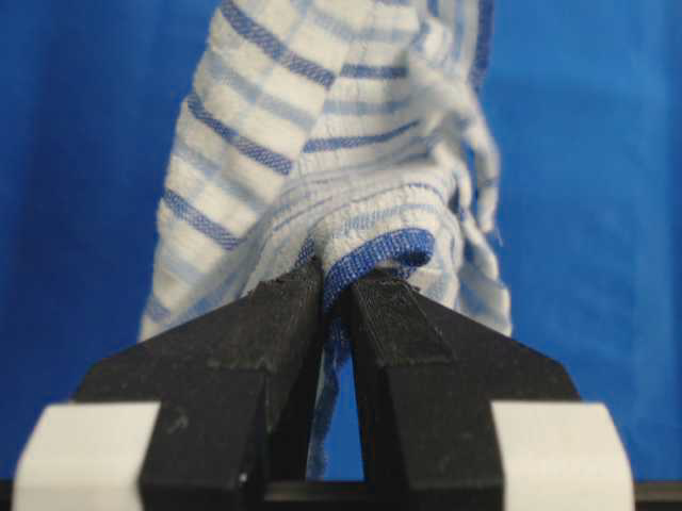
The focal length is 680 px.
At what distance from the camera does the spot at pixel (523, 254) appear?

The spot at pixel (523, 254) sits about 33.1cm away.

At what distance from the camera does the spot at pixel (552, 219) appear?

The spot at pixel (552, 219) sits about 33.4cm away.

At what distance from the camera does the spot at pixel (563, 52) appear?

The spot at pixel (563, 52) sits about 35.9cm away.

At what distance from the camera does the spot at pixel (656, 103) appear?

The spot at pixel (656, 103) sits about 34.8cm away.

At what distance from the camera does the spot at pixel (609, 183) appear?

The spot at pixel (609, 183) sits about 33.8cm away.

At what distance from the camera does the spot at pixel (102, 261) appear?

The spot at pixel (102, 261) sits about 33.8cm away.

